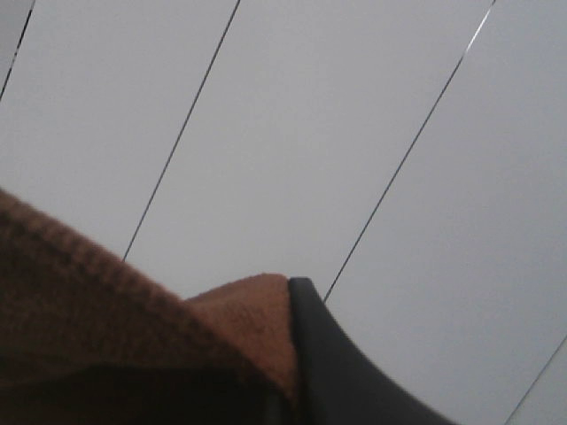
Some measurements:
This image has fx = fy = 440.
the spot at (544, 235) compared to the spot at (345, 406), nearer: the spot at (345, 406)
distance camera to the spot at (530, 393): 29.5 in
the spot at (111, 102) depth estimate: 29.3 in
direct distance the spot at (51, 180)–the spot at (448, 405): 30.6 in
